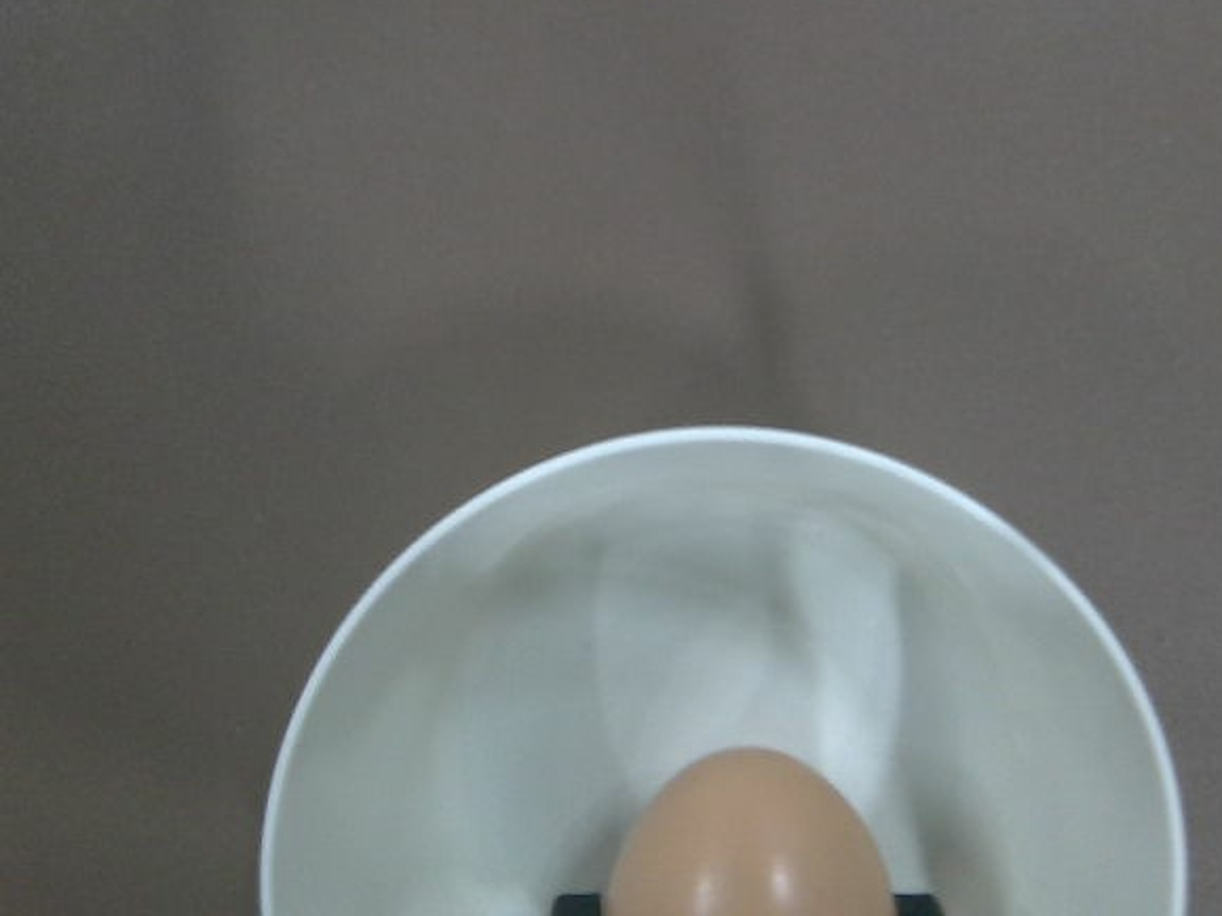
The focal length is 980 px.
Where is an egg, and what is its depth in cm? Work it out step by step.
Position in the image: (748, 836)
Opposite edges: (629, 831), (868, 831)
Span in pixels = 868 - 629 = 239 px
True span ~ 3.8 cm
Distance from the camera = focal length * true span / span in pixels = 980 * 3.8 / 239 = 15.6 cm
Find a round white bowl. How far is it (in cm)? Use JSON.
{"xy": [655, 600], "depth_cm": 16.7}
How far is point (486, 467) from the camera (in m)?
0.173
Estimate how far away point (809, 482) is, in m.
0.159
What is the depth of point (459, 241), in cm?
17.1
